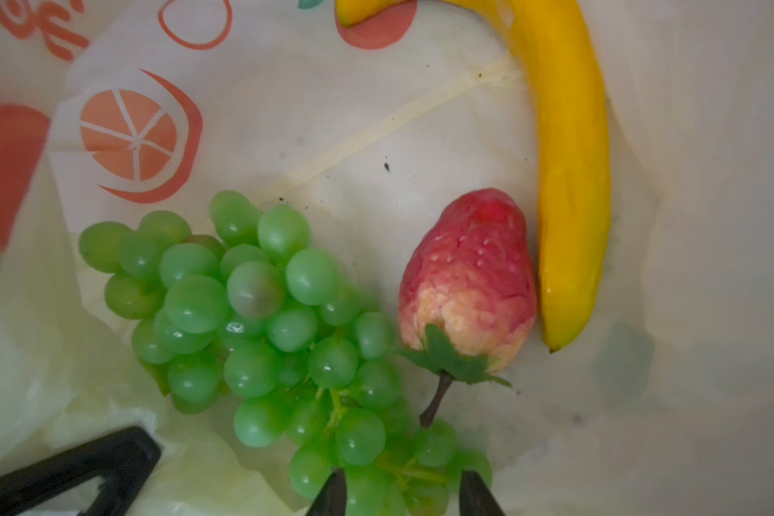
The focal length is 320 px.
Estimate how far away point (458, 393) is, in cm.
14.9
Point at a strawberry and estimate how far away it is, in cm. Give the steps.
Pixel: (468, 285)
Endpoints: (398, 316), (536, 295)
Size in the image = √((536 − 398)² + (316 − 295)²) = 140 px
Actual size ≈ 5.1 cm
Depth = focal length × actual size ÷ size in the image = 320 × 5.1 ÷ 140 = 11.7 cm
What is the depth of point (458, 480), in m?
0.130
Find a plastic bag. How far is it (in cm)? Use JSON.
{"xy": [350, 124], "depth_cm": 16.7}
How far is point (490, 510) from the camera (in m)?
0.074
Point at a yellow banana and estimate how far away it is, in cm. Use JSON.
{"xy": [570, 189], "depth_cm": 12.4}
